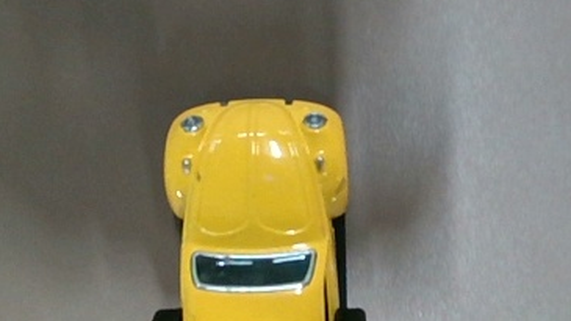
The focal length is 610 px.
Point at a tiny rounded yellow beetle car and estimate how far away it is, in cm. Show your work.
Location: (257, 180)
Edge pixels: (180, 287), (338, 287)
Size in the image = 338 - 180 = 158 px
Real size ≈ 3.8 cm
Distance = focal length × real size / size in the image = 610 × 3.8 / 158 = 14.7 cm
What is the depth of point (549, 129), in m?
0.164
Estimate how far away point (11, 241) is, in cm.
17.3
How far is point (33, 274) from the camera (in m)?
0.175
